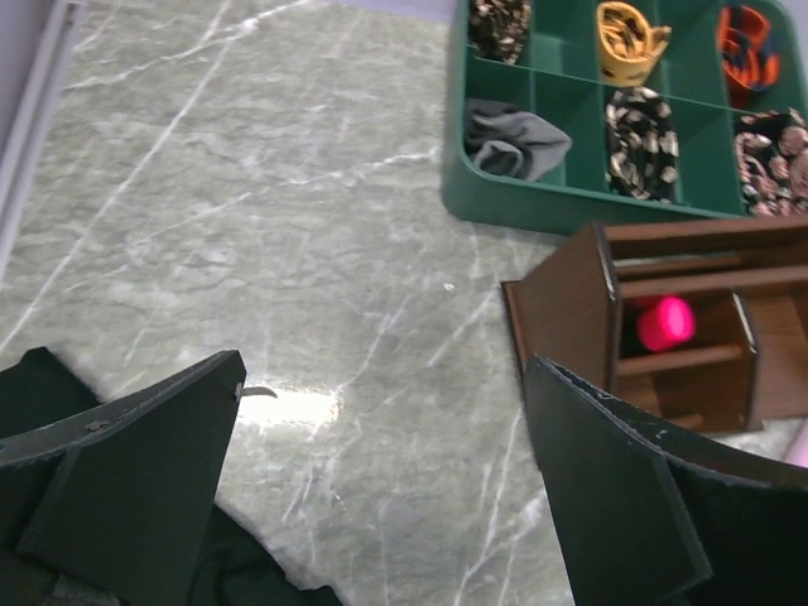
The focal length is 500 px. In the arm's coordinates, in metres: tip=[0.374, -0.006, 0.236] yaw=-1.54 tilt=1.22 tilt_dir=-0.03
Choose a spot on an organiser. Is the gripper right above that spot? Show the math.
Organiser: pixel (755, 352)
Going straight down, the gripper lands at: (339, 430)
Offset right in the picture ≈ 0.243 m
Offset up in the picture ≈ 0.044 m
Picture right, in the arm's axes = (cos(yaw), sin(yaw)) = (cos(-1.54), sin(-1.54)) = (0.031, -1.000)
Picture up, in the arm's axes = (-sin(yaw), cos(yaw)) = (1.000, 0.031)
Move = offset right × picture right + offset up × picture up = 0.243 × (0.031, -1.000) + 0.044 × (1.000, 0.031) = (0.052, -0.242) m
New position = tip + move = (0.374, -0.006) + (0.052, -0.242) = (0.426, -0.248) m
Distance to move = √(0.052² + (-0.242)²) = 0.248 m
Lined up (within 0.02 m)? 0.248 ≥ 0.02, so no
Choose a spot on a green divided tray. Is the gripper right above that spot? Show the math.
Green divided tray: pixel (553, 82)
Going straight down, the gripper lands at: (339, 430)
Offset right in the picture ≈ 0.154 m
Offset up in the picture ≈ 0.276 m
Picture right, in the arm's axes = (cos(yaw), sin(yaw)) = (cos(-1.54), sin(-1.54)) = (0.031, -1.000)
Picture up, in the arm's axes = (-sin(yaw), cos(yaw)) = (1.000, 0.031)
Move = offset right × picture right + offset up × picture up = 0.154 × (0.031, -1.000) + 0.276 × (1.000, 0.031) = (0.281, -0.145) m
New position = tip + move = (0.374, -0.006) + (0.281, -0.145) = (0.655, -0.151) m
Distance to move = √(0.281² + (-0.145)²) = 0.316 m
Lined up (within 0.02 m)? 0.316 ≥ 0.02, so no
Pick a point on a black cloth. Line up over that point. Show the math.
Black cloth: pixel (640, 135)
Going straight down, the gripper lands at: (339, 430)
Offset right in the picture ≈ 0.235 m
Offset up in the picture ≈ 0.245 m
Picture right, in the arm's axes = (cos(yaw), sin(yaw)) = (cos(-1.54), sin(-1.54)) = (0.031, -1.000)
Picture up, in the arm's axes = (-sin(yaw), cos(yaw)) = (1.000, 0.031)
Move = offset right × picture right + offset up × picture up = 0.235 × (0.031, -1.000) + 0.245 × (1.000, 0.031) = (0.252, -0.227) m
New position = tip + move = (0.374, -0.006) + (0.252, -0.227) = (0.626, -0.233) m
Distance to move = √(0.252² + (-0.227)²) = 0.339 m
Lined up before the move (within 0.02 m)? 0.339 ≥ 0.02, so no
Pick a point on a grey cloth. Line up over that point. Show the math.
Grey cloth: pixel (509, 142)
Going straight down, the gripper lands at: (339, 430)
Offset right in the picture ≈ 0.105 m
Offset up in the picture ≈ 0.200 m
Picture right, in the arm's axes = (cos(yaw), sin(yaw)) = (cos(-1.54), sin(-1.54)) = (0.031, -1.000)
Picture up, in the arm's axes = (-sin(yaw), cos(yaw)) = (1.000, 0.031)
Move = offset right × picture right + offset up × picture up = 0.105 × (0.031, -1.000) + 0.200 × (1.000, 0.031) = (0.203, -0.099) m
New position = tip + move = (0.374, -0.006) + (0.203, -0.099) = (0.577, -0.105) m
Distance to move = √(0.203² + (-0.099)²) = 0.226 m
Lined up before the move (within 0.02 m)? 0.226 ≥ 0.02, so no
